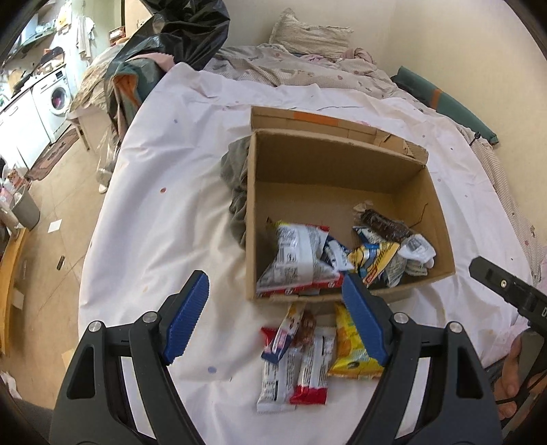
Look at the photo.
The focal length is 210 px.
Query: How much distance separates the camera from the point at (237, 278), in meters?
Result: 0.260 m
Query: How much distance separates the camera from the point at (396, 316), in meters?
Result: 0.071 m
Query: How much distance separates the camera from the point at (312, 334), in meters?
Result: 0.212 m
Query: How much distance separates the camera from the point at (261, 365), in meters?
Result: 0.199 m
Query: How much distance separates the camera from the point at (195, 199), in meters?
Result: 0.319 m
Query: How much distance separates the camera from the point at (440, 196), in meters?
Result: 0.393 m
